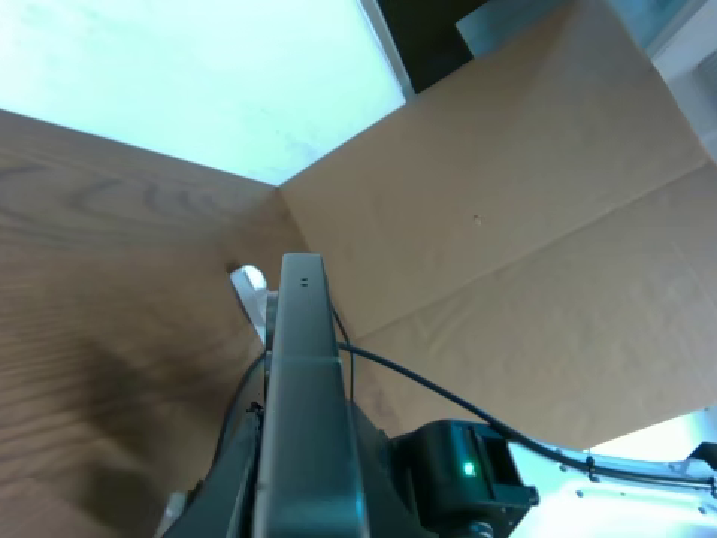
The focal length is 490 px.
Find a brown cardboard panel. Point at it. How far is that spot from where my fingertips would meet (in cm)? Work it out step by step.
Where the fingertips would meet: at (306, 441), depth ≈ 9.5 cm
Brown cardboard panel: at (532, 224), depth ≈ 99.1 cm
Forward = object depth - fingertip depth = 99.1 - 9.5 = 89.6 cm
Right of the fingertips ≈ 45.3 cm
Down from the fingertips ≈ -12.5 cm
Distance = sqrt(forward^2 + right^2 + down^2) = sqrt(89.6^2 + 45.3^2 + (-12.5)^2) = 101.2 cm
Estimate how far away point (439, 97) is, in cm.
104.8
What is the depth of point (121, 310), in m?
0.505
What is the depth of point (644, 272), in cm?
92.2
